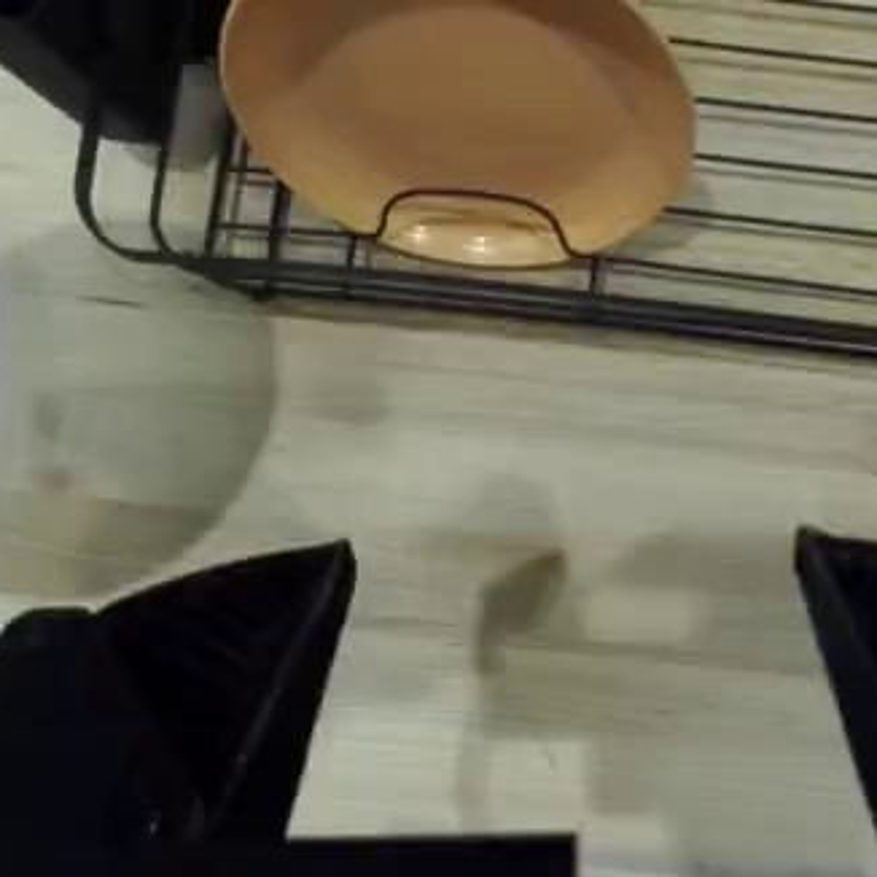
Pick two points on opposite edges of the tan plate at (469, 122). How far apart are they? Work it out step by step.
Physical span ≈ 17.6 cm
Edge pixels: (246, 133), (692, 133)
Span in pixels = 692 - 246 = 446 px
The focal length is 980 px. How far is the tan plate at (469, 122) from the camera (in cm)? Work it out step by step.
Distance from the camera = focal length × physical span / span in pixels = 980 × 17.6 / 446 = 38.7 cm
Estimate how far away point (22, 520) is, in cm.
44.7
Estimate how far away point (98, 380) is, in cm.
45.6
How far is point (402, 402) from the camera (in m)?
0.453
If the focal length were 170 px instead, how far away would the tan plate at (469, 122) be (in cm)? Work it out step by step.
Distance from the camera = focal length × physical span / span in pixels = 170 × 17.6 / 446 = 6.7 cm
